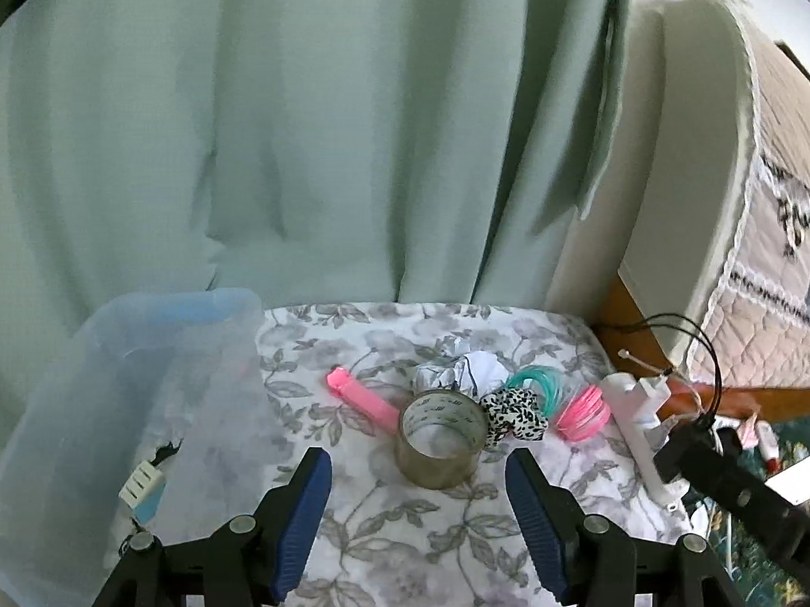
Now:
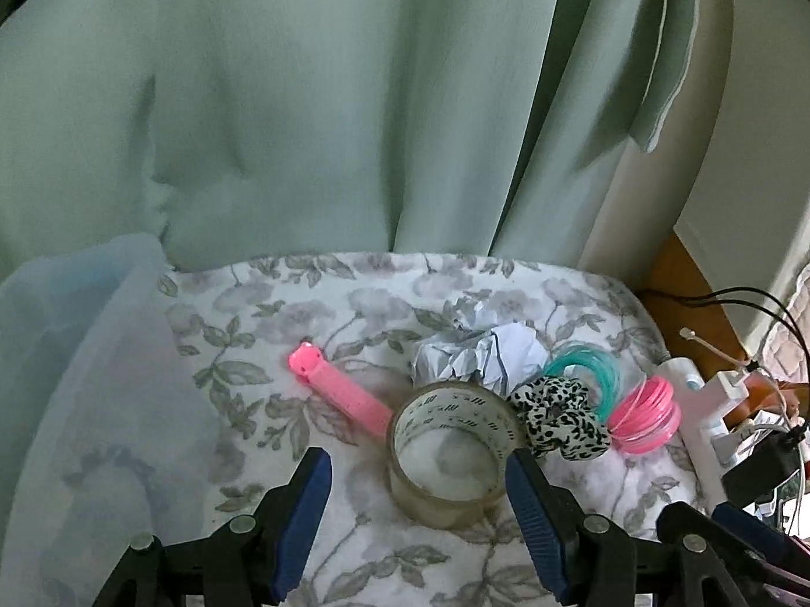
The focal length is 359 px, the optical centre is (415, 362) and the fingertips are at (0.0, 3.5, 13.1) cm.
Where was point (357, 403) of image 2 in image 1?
[376, 408]
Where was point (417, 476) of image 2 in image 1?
[417, 455]
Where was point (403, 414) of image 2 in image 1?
[406, 411]
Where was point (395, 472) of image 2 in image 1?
[402, 452]
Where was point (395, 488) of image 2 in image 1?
[402, 463]
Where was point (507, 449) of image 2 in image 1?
[479, 436]
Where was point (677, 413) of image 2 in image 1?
[607, 409]
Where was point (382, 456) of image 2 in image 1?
[392, 442]
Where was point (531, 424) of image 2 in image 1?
[490, 414]
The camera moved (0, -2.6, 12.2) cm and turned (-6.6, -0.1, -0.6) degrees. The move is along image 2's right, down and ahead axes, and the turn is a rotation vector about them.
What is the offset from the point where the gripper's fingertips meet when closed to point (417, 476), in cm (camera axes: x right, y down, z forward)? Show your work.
Same point in image 1: (417, 455)
Lens distortion: small
With the camera's turn undone = (417, 455) rotated by (6.6, 0.1, 0.6) degrees = (417, 412)
Parallax in y = 412 - 476 = -64 px
Pixels from centre = 412 - 362 = 50 px
Depth = (focal length * move down - pixels from centre * move ahead) / parallax = (359 * (-2.6) - 50 * 12.2) / (-64) = (-933.4 - 610) / (-64) = -1543.4 / (-64) = 24.1 cm
Right of the camera ~ 0.2 cm
Down from the camera ~ 7.9 cm
From the fingertips = (right, down, depth) - fingertips = (0.2, 7.9, 24.1) - (0.0, 3.5, 13.1) = (0.2, 4.4, 11.0) cm
Would the fingertips close on that exact spot? no
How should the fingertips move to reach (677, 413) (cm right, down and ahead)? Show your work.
Same point in image 1: (607, 409)
Lens distortion: too large to triangulate
Depth ~ 22.2 cm
Right of the camera ~ 20.4 cm
Down from the camera ~ 3.9 cm
From the fingertips = (right, down, depth) - fingertips = (20.4, 3.9, 22.2) - (0.0, 3.5, 13.1) = (20.4, 0.4, 9.1) cm
Would the fingertips close on that exact spot? no
